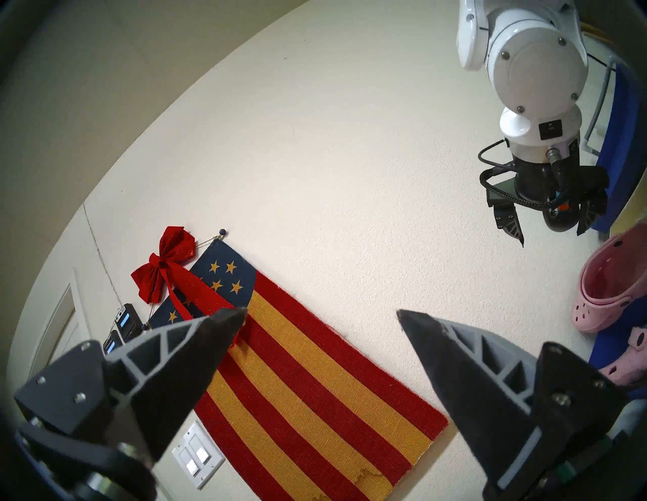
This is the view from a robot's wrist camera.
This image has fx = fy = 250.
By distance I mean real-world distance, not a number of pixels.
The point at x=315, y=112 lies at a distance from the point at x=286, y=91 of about 27.6 cm.
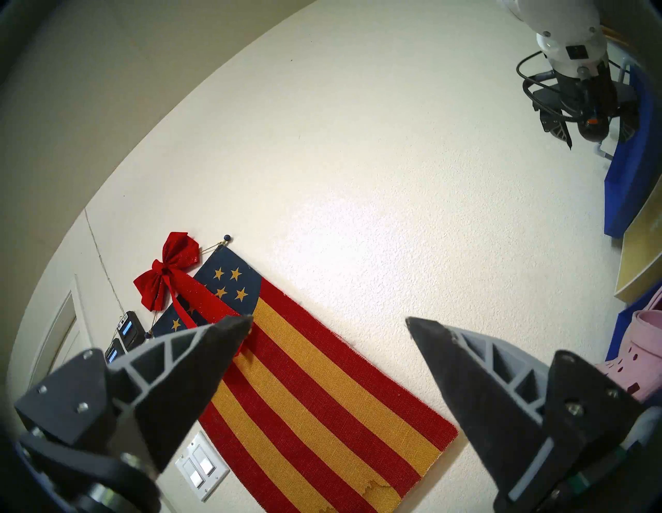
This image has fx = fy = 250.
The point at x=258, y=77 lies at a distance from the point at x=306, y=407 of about 151.6 cm.
